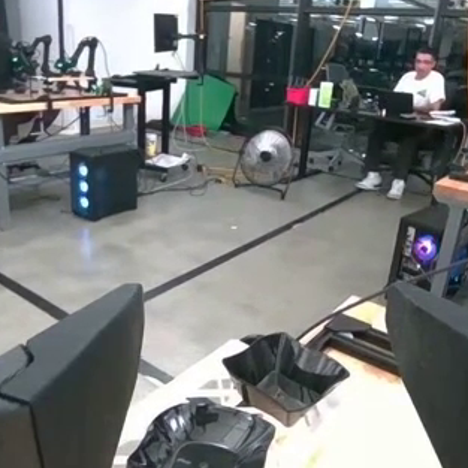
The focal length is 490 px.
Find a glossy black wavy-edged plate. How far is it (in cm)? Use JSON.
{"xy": [207, 443], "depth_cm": 36.0}
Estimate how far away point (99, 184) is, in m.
3.567
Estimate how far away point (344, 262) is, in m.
3.141
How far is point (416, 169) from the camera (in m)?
4.441
